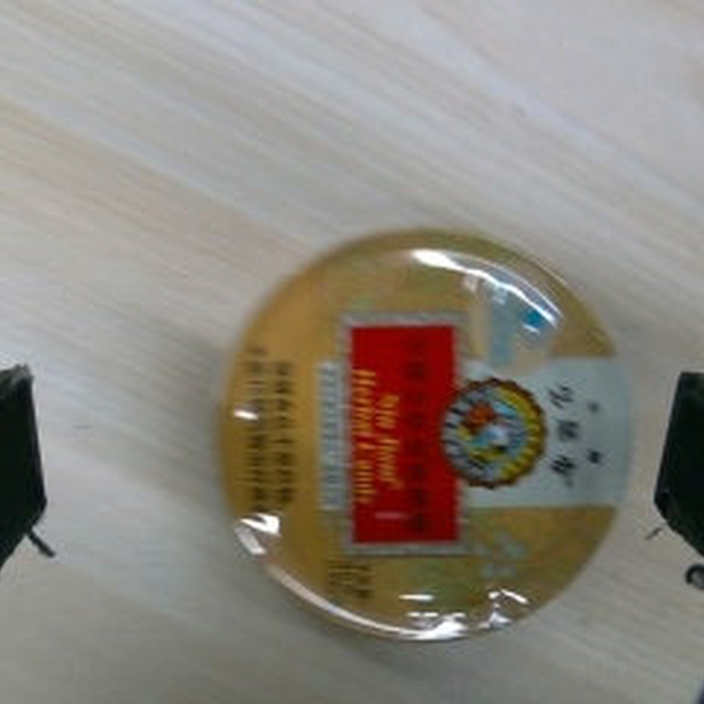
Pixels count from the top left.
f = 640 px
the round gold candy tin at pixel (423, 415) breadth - 0.068 m
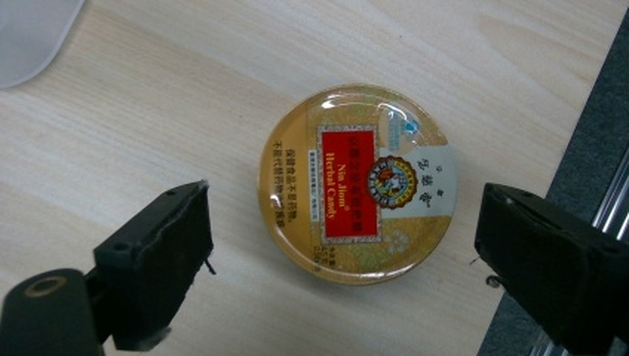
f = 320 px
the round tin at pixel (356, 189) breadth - 0.068 m
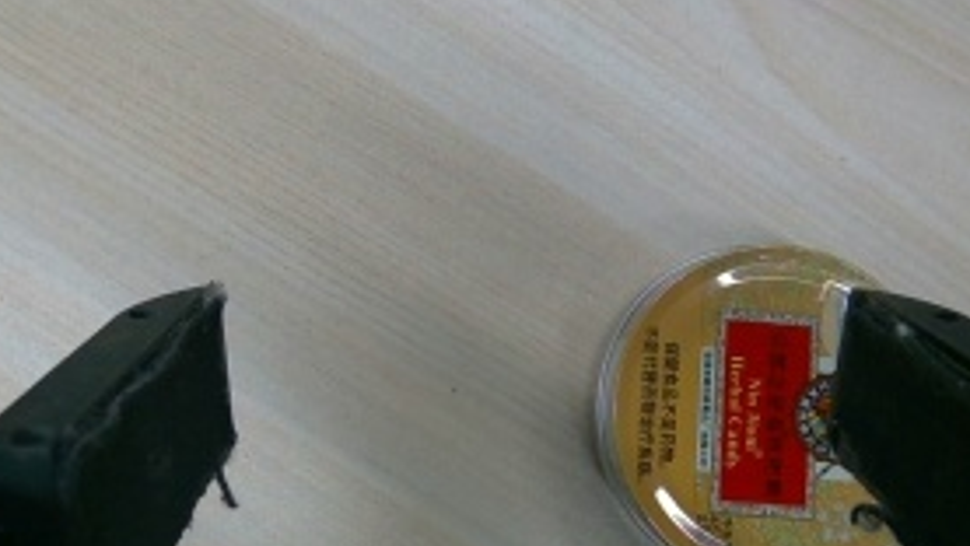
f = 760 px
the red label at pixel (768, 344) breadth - 0.014 m
